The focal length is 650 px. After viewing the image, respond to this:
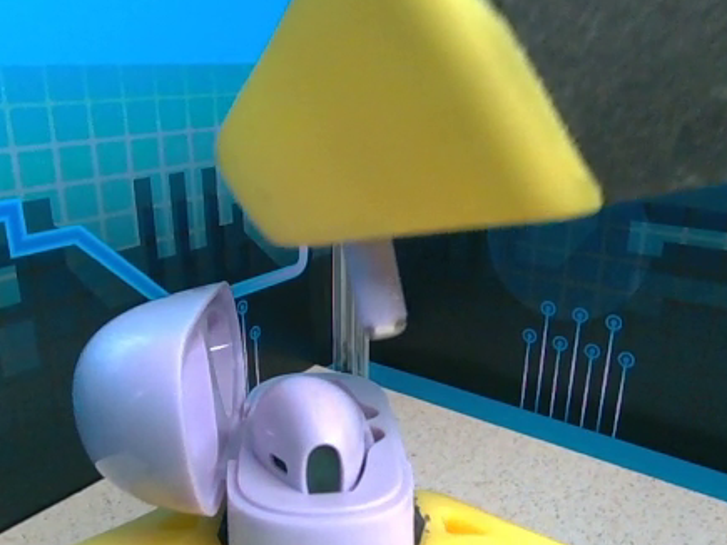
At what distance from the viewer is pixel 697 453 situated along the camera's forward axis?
70.8 cm

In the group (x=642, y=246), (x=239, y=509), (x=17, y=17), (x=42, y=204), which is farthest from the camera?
(x=642, y=246)

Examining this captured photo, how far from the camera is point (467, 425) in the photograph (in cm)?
76.3

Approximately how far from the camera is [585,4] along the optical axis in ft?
0.173

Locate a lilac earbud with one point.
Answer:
(380,291)

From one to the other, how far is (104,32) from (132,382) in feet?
1.959

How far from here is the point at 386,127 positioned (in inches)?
2.42

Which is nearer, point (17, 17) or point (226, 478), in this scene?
point (226, 478)

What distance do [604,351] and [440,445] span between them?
212 millimetres

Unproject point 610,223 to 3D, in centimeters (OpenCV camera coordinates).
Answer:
(26.1, -5.2, 71.1)

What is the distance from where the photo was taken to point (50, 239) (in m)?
0.563

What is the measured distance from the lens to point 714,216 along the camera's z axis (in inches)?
25.66

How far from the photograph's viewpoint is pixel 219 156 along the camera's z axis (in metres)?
0.074

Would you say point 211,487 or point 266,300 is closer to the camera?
point 211,487

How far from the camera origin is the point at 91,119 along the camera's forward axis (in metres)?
0.576

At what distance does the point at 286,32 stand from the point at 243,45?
2.289 ft

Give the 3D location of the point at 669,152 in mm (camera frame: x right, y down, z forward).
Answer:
(25, -10, 55)

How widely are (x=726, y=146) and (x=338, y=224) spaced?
0.118 ft
